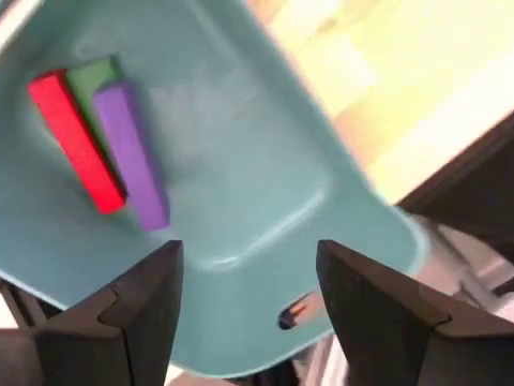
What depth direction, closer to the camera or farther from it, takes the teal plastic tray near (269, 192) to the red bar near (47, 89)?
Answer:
closer
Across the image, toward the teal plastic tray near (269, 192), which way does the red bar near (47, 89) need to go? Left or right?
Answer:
right
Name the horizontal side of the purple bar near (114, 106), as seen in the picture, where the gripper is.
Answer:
right
